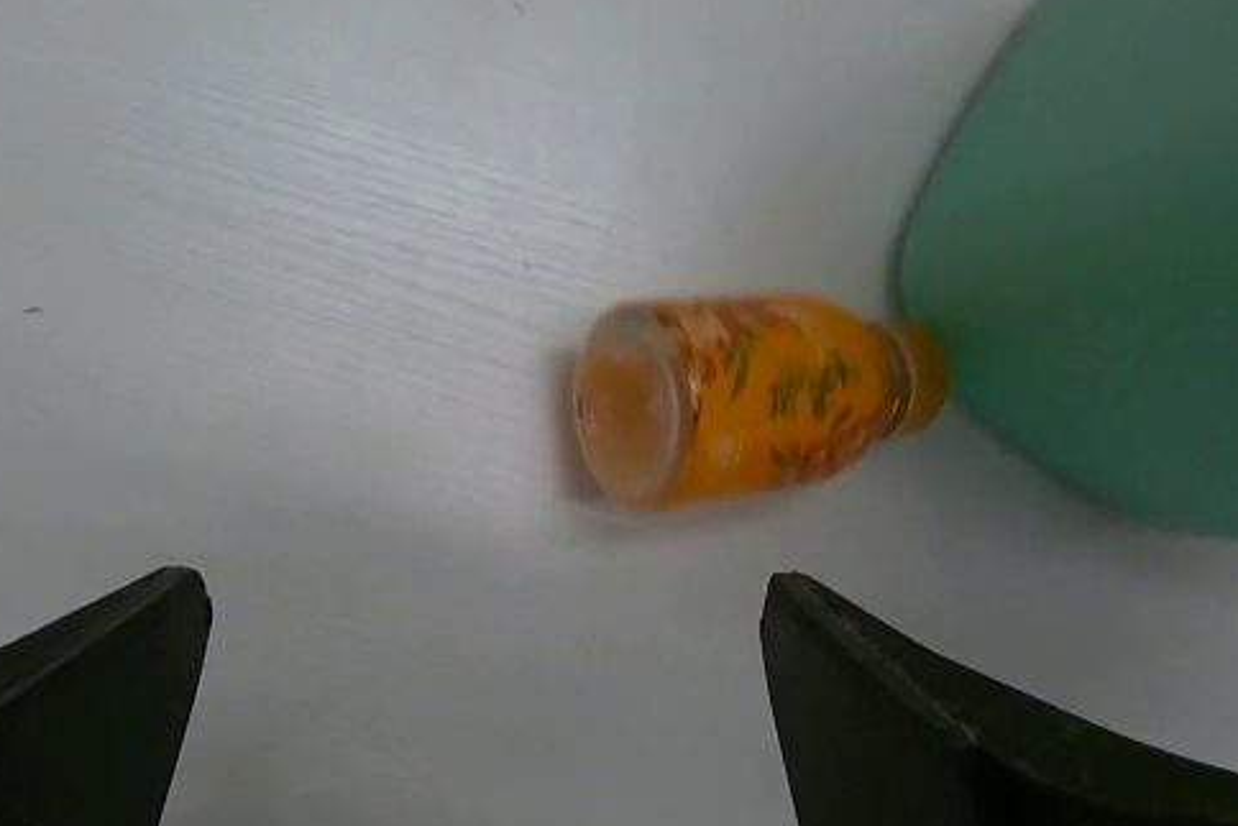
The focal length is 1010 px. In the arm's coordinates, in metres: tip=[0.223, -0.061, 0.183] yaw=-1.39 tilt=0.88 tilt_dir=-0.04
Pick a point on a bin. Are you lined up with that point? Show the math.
Bin: at (1162, 267)
Where the gripper would land if it went straight down: (361, 515)
Offset right in the image ≈ 0.184 m
Offset up in the image ≈ 0.067 m
Image right, in the arm's axes = (cos(yaw), sin(yaw)) = (cos(-1.39), sin(-1.39)) = (0.180, -0.984)
Image up, in the arm's axes = (-sin(yaw), cos(yaw)) = (0.984, 0.180)
Move = offset right · image right + offset up · image up = 0.184 · (0.180, -0.984) + 0.067 · (0.984, 0.180) = (0.099, -0.169) m
Goal = tip + move = (0.223, -0.061) + (0.099, -0.169) = (0.322, -0.230) m
Length of the move = √(0.099² + (-0.169)²) = 0.196 m
Lined up (within 0.02 m)? 0.196 ≥ 0.02, so no
